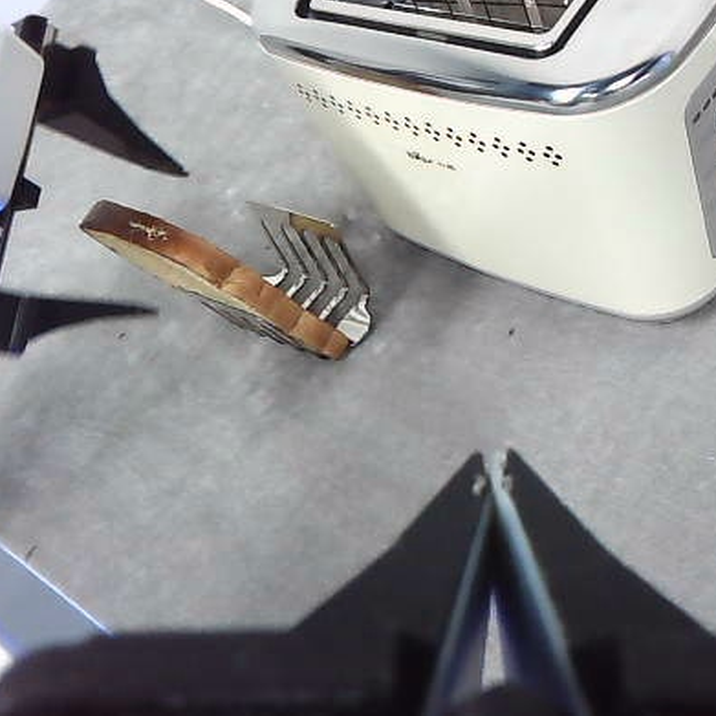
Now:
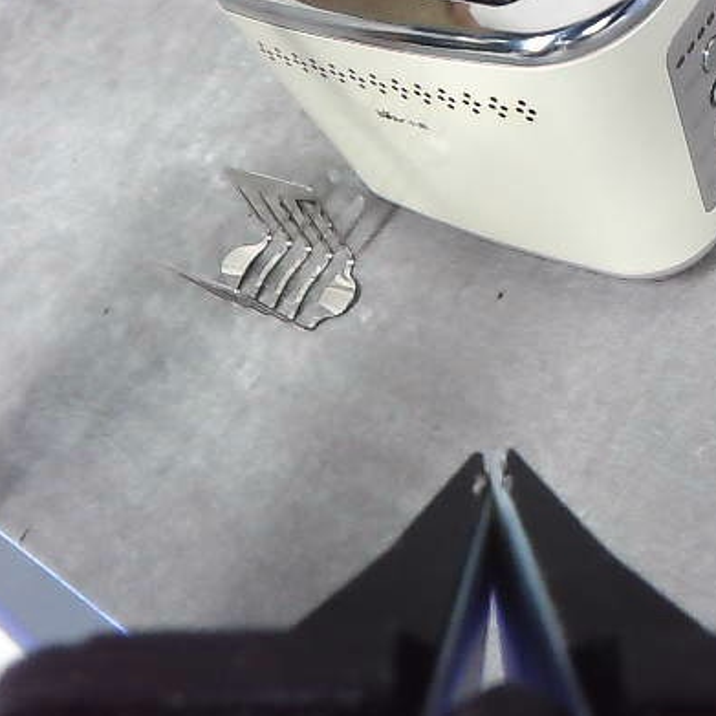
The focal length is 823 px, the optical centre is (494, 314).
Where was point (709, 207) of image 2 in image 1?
[715, 255]
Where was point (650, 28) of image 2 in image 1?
[671, 86]
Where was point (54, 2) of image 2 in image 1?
[79, 39]
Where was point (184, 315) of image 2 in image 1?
[200, 342]
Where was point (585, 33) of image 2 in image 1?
[611, 88]
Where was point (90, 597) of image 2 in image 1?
[93, 613]
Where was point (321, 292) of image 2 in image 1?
[336, 323]
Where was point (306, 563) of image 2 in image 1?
[314, 585]
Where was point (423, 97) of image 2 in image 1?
[455, 140]
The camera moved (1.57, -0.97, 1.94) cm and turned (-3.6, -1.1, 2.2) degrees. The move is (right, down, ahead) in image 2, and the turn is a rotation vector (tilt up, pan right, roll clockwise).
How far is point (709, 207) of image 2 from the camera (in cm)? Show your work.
Match in image 1: (715, 255)
Lens distortion: small
With the camera's turn undone = (715, 255) rotated by (3.6, 1.1, -2.2) degrees = (730, 193)
Shift in x = 730 − 709 = 21 px
Pixels from centre = 730 − 494 = 236 px
Depth = (focal length × move right − pixels from centre × move ahead) / shift = (823 × 1.57 − 236 × 1.94) / 21 = (1292.11 − 457.84) / 21 = 834.27 / 21 = 39.7 cm
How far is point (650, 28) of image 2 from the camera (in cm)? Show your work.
Match in image 1: (671, 86)
Lens distortion: small
With the camera's turn undone = (671, 86) rotated by (3.6, 1.1, -2.2) degrees = (681, 21)
Shift in x = 681 − 650 = 31 px
Pixels from centre = 681 − 494 = 187 px
Depth = (focal length × move right − pixels from centre × move ahead) / shift = (823 × 1.57 − 187 × 1.94) / 31 = (1292.11 − 362.78) / 31 = 929.33 / 31 = 30.0 cm
